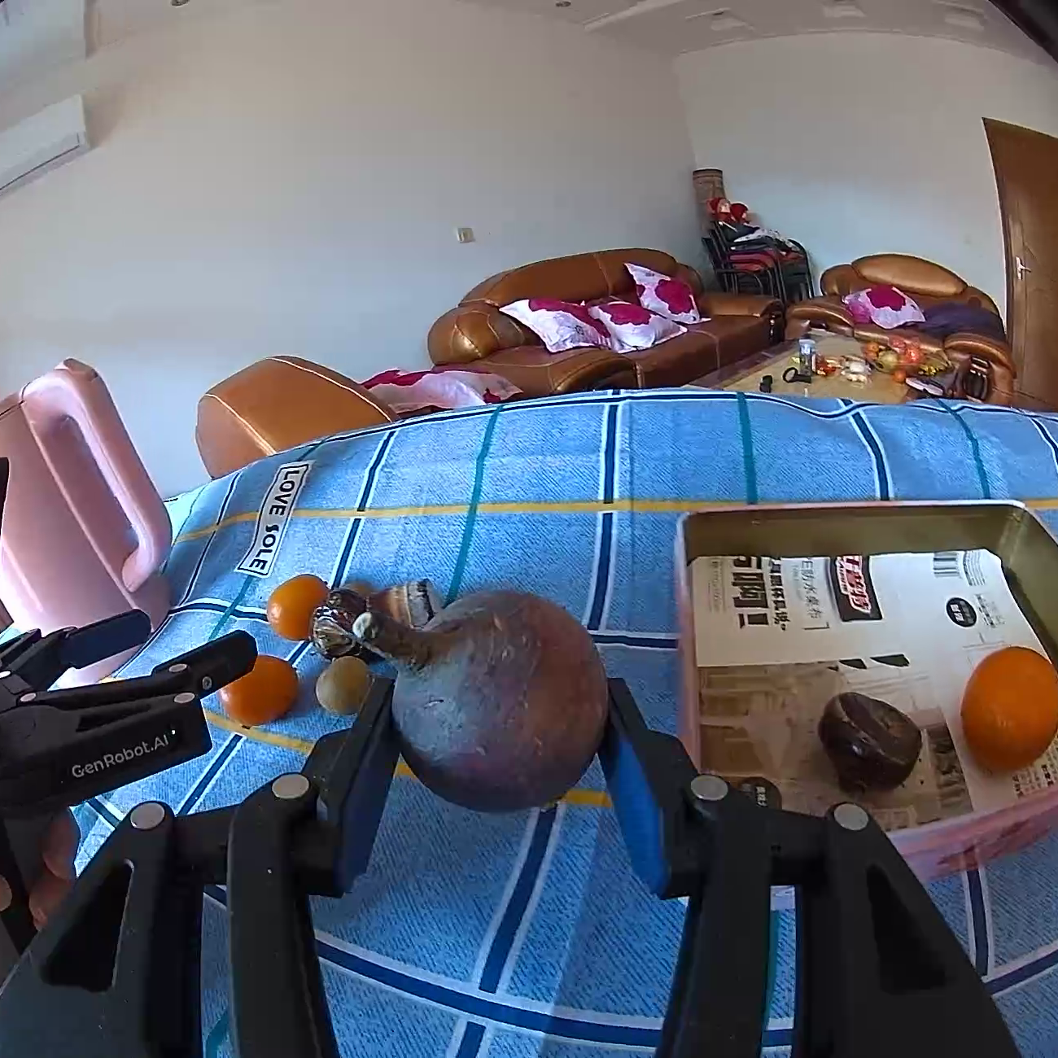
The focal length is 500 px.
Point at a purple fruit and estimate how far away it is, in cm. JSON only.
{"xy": [500, 688], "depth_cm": 9.0}
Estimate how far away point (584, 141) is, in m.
2.447
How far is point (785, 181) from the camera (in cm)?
258.6
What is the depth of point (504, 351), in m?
2.157
